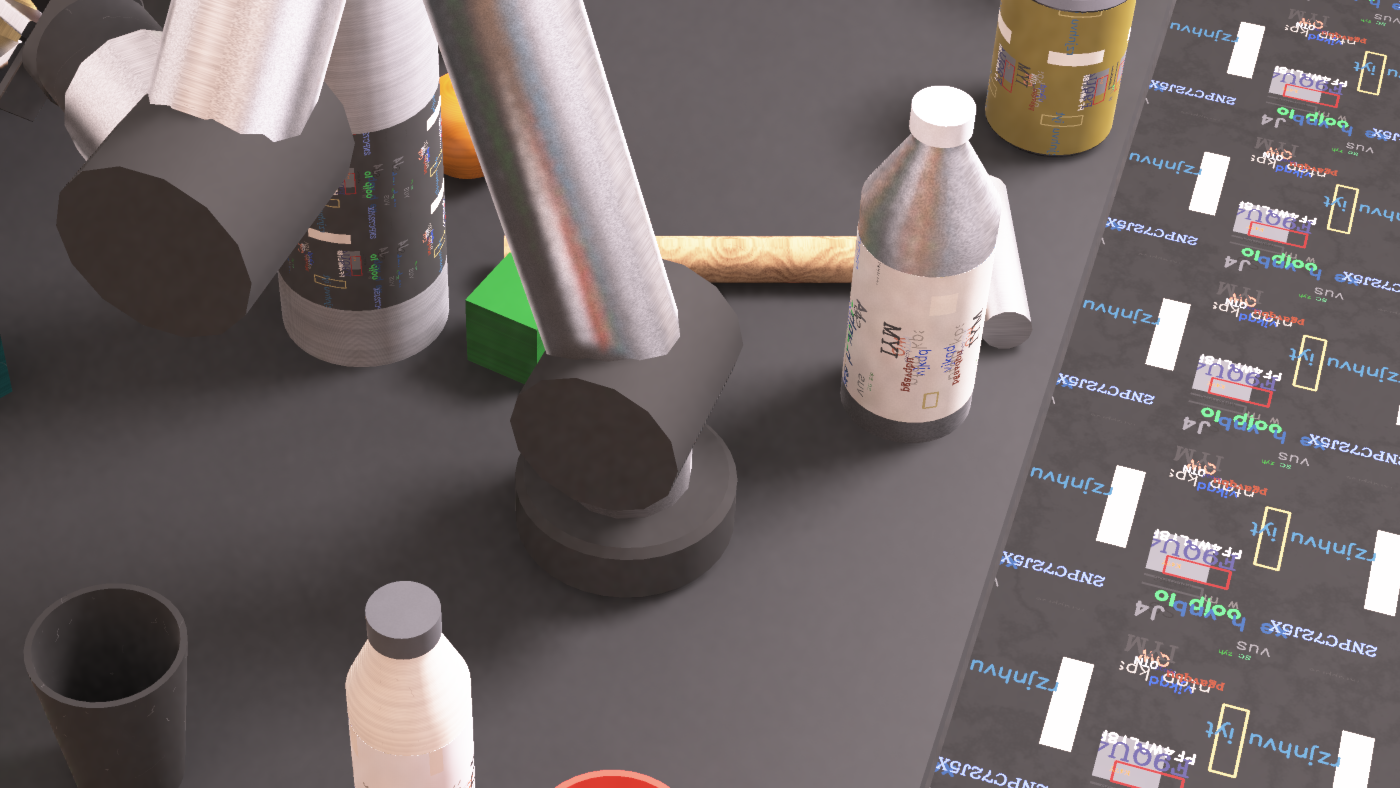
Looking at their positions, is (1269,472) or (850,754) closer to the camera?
(850,754)

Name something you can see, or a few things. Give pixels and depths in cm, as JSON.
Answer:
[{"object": "cup", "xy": [112, 665], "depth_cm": 113.8}]

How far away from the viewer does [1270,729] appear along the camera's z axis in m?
2.216

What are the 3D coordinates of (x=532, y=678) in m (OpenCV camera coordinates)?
(-0.078, 0.132, 1.198)

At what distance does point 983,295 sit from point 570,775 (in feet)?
1.026

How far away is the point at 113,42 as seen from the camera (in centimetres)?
102.1

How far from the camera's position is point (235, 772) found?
1.154 meters

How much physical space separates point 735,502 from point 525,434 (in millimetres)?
124

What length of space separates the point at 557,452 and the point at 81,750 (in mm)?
250

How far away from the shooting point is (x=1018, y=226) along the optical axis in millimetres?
1437

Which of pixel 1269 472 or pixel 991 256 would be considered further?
pixel 1269 472

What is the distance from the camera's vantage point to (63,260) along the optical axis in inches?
54.64

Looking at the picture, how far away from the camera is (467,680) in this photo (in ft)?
3.469

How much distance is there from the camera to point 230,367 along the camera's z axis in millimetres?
1335

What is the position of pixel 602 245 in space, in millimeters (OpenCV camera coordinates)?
(-42, -64, 1119)

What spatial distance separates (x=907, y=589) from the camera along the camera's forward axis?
4.086ft

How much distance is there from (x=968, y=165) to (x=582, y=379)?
0.711 ft

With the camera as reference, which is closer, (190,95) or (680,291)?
(190,95)
